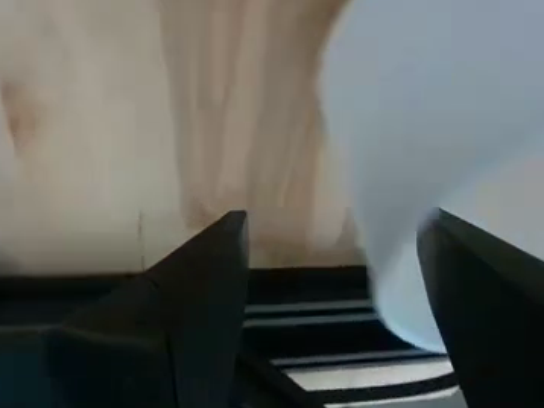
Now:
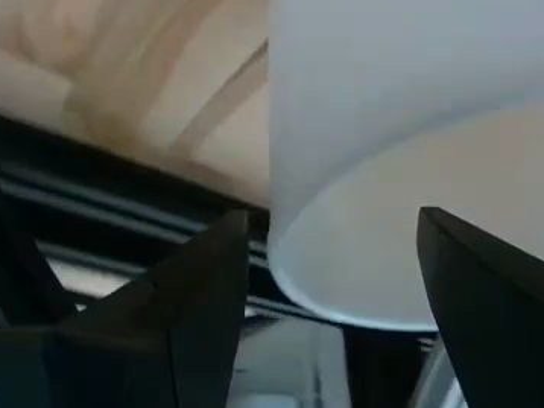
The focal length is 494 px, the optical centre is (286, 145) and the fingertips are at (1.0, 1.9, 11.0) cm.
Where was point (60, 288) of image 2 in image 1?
[302, 391]
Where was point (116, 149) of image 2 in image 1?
[297, 264]
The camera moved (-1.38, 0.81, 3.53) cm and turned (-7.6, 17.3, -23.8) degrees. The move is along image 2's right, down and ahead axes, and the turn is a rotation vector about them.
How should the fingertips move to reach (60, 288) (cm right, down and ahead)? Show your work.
Match in image 1: (302, 391)
Lens distortion: small
With the camera's turn undone = (302, 391) rotated by (7.6, -17.3, 23.8) degrees = (66, 283)
Parallax in x = 66 - 60 = 6 px, too small to triangulate
Depth by eye ≈ 16.3 cm
Right of the camera = (x - centre x) · depth / focal length = (60 - 286) · 16.3 / 494 = -7.5 cm
Down from the camera = (y - centre y) · depth / focal length = (288 - 145) · 16.3 / 494 = 4.7 cm
Offset = (right, down, depth) - fingertips = (-7.5, 4.7, 16.3) - (1.0, 1.9, 11.0) = (-8.5, 2.8, 5.3) cm
Is that point where the fingertips would close? no
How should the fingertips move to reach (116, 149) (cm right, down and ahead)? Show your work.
Match in image 1: (297, 264)
Lens distortion: small
With the camera's turn undone = (297, 264) rotated by (7.6, -17.3, 23.8) degrees = (112, 165)
Parallax in y = 165 - 149 = 16 px
Pixels from centre = 165 - 145 = 20 px
Depth = (focal length · move down - pixels from centre · move ahead) / parallax = (494 · 0.81 - 20 · 3.53) / 16 = (400.14 - 70.6) / 16 = 329.54 / 16 = 20.6 cm
Right of the camera = (x - centre x) · depth / focal length = (116 - 286) · 20.6 / 494 = -7.1 cm
Down from the camera = (y - centre y) · depth / focal length = (149 - 145) · 20.6 / 494 = 0.2 cm
Offset = (right, down, depth) - fingertips = (-7.1, 0.2, 20.6) - (1.0, 1.9, 11.0) = (-8.1, -1.7, 9.6) cm
Is that point where the fingertips would close? no
